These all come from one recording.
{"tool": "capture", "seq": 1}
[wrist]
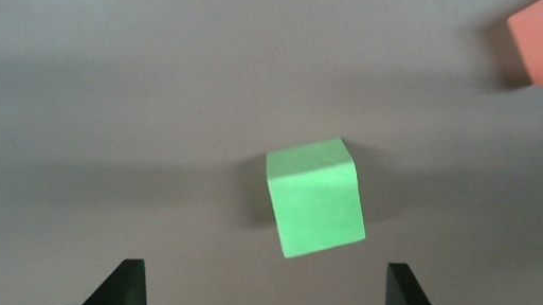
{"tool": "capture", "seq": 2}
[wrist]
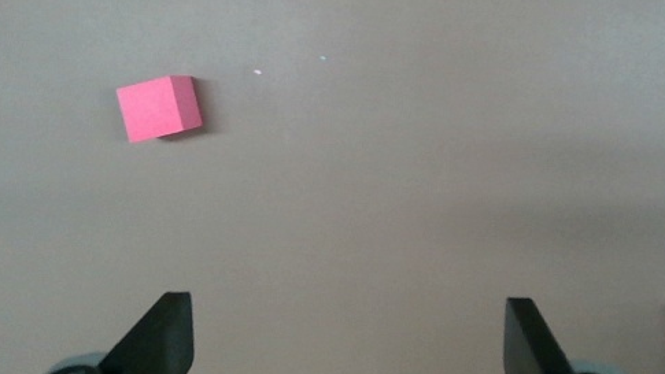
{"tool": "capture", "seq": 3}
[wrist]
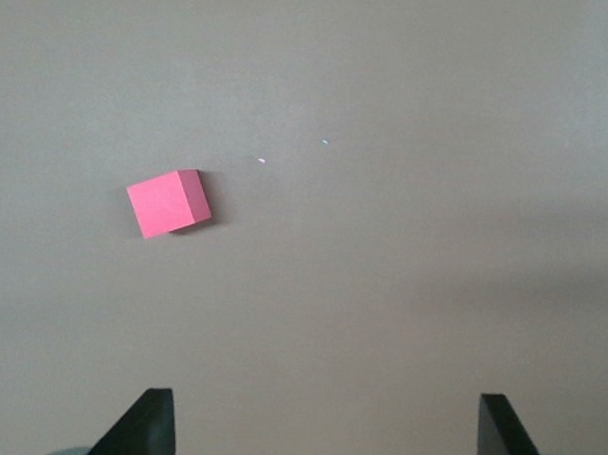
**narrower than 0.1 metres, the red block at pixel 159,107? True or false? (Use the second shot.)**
true

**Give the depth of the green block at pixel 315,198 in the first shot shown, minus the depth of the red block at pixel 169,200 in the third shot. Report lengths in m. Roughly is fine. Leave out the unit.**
-0.28

